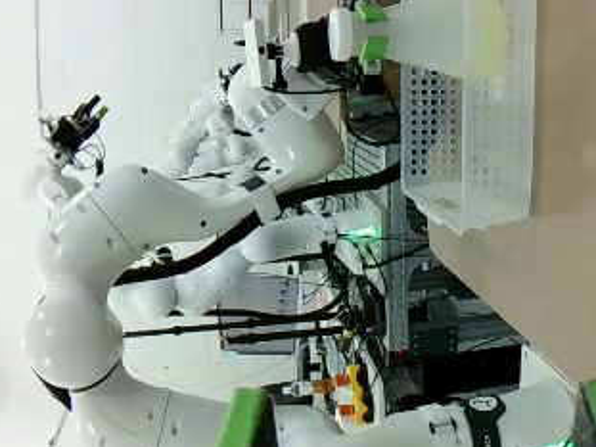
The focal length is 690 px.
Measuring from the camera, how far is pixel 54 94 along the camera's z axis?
4.28 metres

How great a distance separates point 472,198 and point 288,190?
294 mm

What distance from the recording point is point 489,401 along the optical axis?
83.2 centimetres

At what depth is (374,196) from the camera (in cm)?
187.2

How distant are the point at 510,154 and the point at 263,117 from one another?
32.2cm

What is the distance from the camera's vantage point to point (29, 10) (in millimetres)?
4145

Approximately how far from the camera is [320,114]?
2.699 feet

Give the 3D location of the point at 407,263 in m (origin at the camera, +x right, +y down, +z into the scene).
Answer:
(0.294, 0.109, 1.866)

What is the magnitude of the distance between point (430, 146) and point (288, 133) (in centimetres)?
16.8

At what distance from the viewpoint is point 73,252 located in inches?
29.03

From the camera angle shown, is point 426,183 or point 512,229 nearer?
point 512,229

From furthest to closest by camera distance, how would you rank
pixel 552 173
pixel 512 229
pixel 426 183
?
pixel 426 183, pixel 512 229, pixel 552 173

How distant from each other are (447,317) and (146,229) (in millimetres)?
1420

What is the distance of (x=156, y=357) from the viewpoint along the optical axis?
4248 mm

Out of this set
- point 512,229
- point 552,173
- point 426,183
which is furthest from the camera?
point 426,183

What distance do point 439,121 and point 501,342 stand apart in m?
1.44

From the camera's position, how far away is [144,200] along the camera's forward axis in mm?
783

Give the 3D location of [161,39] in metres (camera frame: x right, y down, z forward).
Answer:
(-0.891, -1.165, 4.308)

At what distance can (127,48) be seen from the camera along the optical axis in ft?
14.08

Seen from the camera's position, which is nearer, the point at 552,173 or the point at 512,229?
the point at 552,173

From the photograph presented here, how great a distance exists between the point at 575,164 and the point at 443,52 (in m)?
0.18

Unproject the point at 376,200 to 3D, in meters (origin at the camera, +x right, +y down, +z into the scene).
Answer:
(0.210, -0.062, 1.857)
